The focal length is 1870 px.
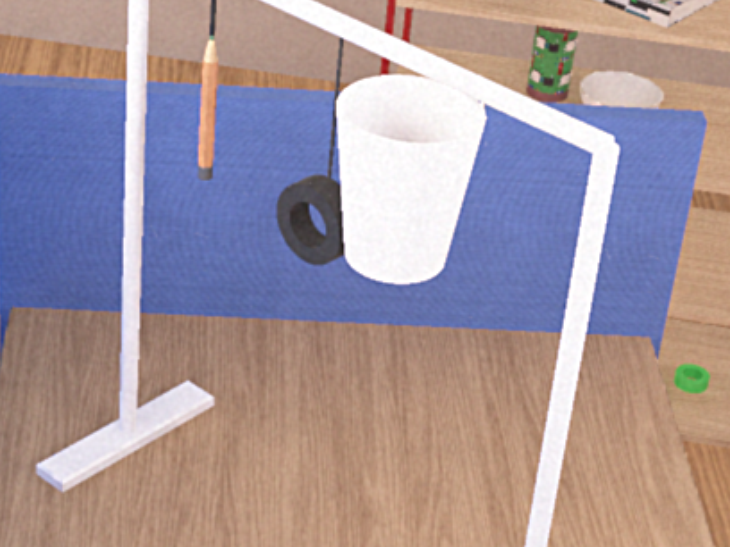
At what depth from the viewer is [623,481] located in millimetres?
1474

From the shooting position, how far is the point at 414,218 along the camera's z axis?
107.3cm

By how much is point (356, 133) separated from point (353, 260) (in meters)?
0.09

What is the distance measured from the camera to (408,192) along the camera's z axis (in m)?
1.06

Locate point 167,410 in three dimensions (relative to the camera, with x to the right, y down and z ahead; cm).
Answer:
(-15.7, 10.8, 147.7)

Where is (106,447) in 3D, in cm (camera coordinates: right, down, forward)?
(-19.9, 13.4, 143.1)

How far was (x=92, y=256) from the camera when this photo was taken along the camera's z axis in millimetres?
1574

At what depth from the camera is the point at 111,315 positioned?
1.60m

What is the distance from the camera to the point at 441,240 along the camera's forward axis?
1.09m

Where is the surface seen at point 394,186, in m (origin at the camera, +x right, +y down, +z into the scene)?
(0.017, -0.049, 1.058)

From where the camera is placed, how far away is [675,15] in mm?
2570

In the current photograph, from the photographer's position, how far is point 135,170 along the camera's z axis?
1.32 metres

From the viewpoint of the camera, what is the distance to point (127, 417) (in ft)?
4.72
